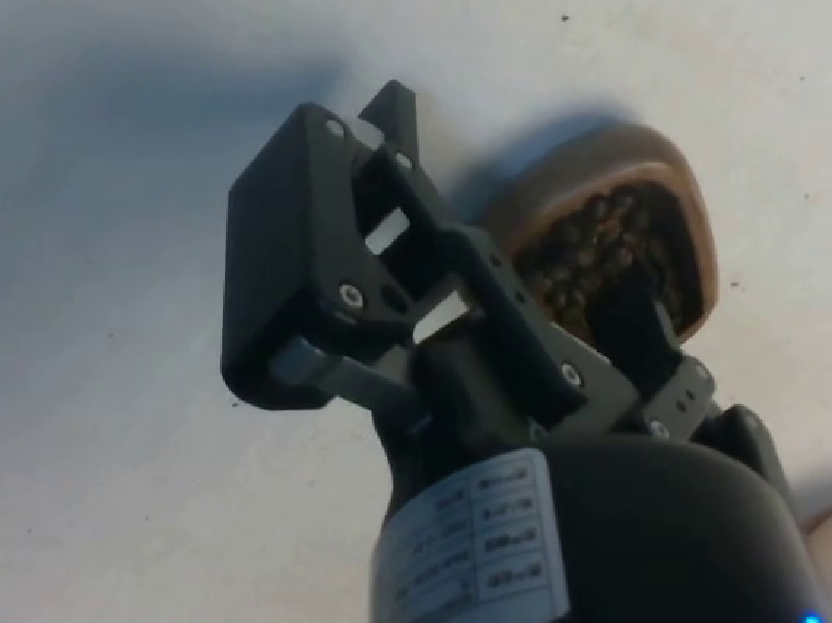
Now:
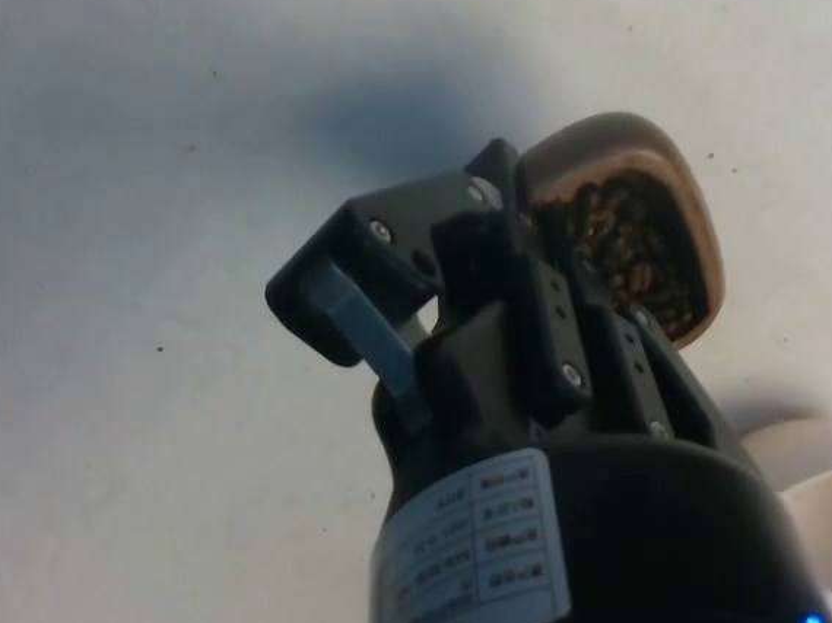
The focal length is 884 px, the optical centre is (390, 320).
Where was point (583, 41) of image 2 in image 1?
[749, 95]
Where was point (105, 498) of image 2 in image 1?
[159, 552]
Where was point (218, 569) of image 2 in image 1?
[271, 622]
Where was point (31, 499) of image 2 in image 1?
[80, 552]
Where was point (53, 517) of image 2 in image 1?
[102, 569]
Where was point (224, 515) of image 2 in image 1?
[283, 571]
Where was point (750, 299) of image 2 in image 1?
out of view
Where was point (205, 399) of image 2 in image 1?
[276, 457]
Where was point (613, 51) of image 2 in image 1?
[782, 107]
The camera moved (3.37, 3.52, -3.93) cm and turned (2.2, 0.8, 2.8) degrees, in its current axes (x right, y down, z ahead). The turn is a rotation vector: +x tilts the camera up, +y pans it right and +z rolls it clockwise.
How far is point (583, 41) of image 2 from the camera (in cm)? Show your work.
In image 1: (749, 95)
Lens distortion: small
With the camera's turn undone = (749, 95) rotated by (-2.2, -0.8, -2.8) degrees = (721, 115)
Shift in x = 721 - 583 = 138 px
Pixels from centre = 721 - 390 = 331 px
Depth = (focal length * move right - pixels from centre * move ahead) / shift = (884 * 3.37 - 331 * (-3.93)) / 138 = (2979.08 - (-1300.83)) / 138 = 4279.91 / 138 = 31.0 cm
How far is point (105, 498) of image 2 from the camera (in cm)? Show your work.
In image 1: (159, 552)
Lens distortion: small
With the camera's turn undone = (159, 552) rotated by (-2.2, -0.8, -2.8) degrees = (156, 601)
Shift in y = 601 - 498 = 103 px
Pixels from centre = 601 - 320 = 281 px
Depth = (focal length * move down - pixels from centre * move ahead) / shift = (884 * 3.52 - 281 * (-3.93)) / 103 = (3111.68 - (-1104.33)) / 103 = 4216.01 / 103 = 40.9 cm
